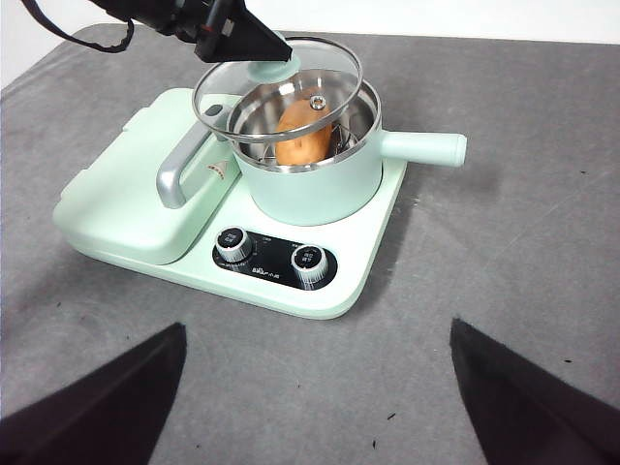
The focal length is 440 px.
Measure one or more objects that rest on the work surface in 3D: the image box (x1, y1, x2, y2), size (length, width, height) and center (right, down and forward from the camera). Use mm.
mint green electric cooker: [53, 38, 466, 319], [400, 237, 169], [-60, -56, 469] mm

